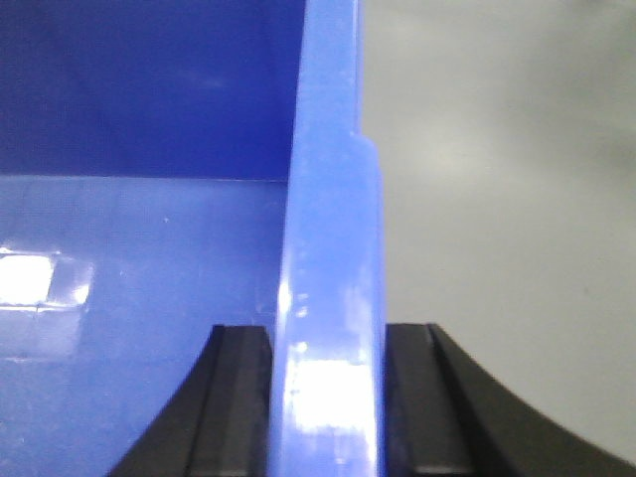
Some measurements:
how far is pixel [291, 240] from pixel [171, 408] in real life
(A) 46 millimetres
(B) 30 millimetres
A
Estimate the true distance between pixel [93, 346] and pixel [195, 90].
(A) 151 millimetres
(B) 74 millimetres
A
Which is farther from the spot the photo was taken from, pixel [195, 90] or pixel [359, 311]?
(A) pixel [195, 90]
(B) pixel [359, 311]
A
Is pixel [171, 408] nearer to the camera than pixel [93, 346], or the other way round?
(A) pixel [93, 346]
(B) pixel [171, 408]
B
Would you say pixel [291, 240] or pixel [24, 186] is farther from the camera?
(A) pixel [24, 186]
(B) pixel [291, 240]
A
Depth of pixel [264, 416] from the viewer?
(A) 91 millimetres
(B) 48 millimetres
A
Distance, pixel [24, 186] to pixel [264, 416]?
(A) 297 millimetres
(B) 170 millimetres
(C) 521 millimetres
A
